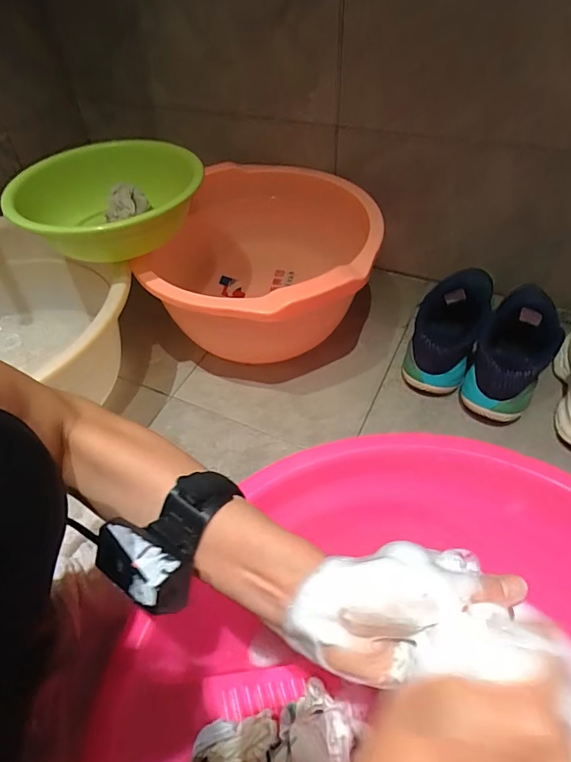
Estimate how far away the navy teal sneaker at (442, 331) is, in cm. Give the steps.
Opposite edges: (472, 268), (420, 391)
True size across the line of sight ≈ 21.6 cm
Size in the image = √((472 - 420)² + (391 - 268)²) = 134 px
Focal length ≈ 450 px
Distance from the camera = focal length × true size / size in the image = 450 × 21.6 / 134 = 72.5 cm
